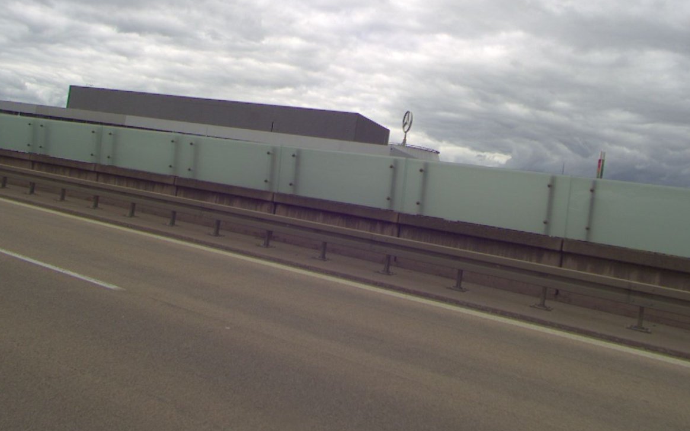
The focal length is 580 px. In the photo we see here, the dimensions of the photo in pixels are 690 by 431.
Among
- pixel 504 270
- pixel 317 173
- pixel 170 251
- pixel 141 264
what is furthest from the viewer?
pixel 317 173

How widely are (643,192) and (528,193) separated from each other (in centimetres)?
175

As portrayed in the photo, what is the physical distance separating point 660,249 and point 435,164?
3889 mm

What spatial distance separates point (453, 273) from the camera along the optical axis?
421 inches

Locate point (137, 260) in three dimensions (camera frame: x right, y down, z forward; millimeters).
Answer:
(-3051, 629, 8624)

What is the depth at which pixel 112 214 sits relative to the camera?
13.6 m

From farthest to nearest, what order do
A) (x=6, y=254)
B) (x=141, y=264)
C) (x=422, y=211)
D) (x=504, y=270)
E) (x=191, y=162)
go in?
(x=191, y=162) > (x=422, y=211) > (x=504, y=270) > (x=141, y=264) > (x=6, y=254)

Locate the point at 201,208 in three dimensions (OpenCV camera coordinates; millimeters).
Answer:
(-2974, -140, 12141)

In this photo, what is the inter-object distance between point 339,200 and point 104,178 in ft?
24.1

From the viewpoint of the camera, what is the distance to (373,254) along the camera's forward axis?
11.5 metres

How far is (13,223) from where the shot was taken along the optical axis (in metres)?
10.5

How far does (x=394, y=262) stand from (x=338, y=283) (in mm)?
2308

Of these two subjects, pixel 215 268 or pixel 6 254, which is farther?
pixel 215 268

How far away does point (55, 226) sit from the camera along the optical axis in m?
10.8

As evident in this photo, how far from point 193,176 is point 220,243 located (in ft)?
11.0

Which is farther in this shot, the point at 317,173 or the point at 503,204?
the point at 317,173

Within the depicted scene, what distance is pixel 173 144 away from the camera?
14277mm

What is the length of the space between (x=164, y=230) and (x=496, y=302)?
6796mm

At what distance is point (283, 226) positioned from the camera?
11052 mm

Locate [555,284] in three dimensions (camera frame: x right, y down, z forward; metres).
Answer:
(3.04, 0.95, 8.57)

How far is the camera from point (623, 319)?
8.98 m

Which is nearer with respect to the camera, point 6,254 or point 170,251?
point 6,254

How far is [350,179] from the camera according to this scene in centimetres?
1185
